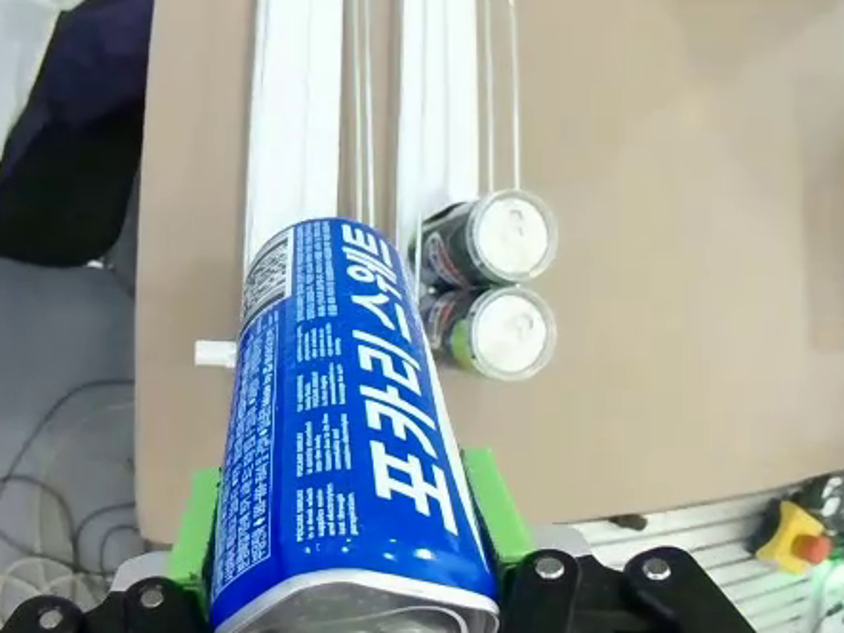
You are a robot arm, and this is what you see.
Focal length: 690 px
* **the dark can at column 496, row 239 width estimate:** 0.052 m
